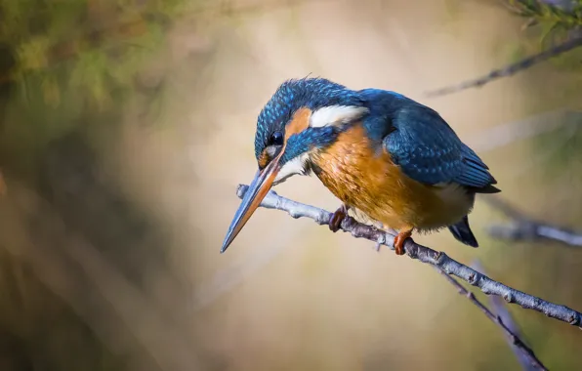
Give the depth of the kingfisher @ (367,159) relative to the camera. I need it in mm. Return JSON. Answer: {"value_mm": 311}
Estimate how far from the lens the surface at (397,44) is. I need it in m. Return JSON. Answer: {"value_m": 0.418}
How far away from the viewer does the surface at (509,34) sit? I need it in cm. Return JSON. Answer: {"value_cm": 40.2}
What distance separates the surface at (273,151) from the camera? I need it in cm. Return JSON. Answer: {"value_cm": 31.1}
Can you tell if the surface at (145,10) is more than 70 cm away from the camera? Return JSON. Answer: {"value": false}
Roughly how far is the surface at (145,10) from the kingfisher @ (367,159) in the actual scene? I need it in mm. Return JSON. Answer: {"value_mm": 167}
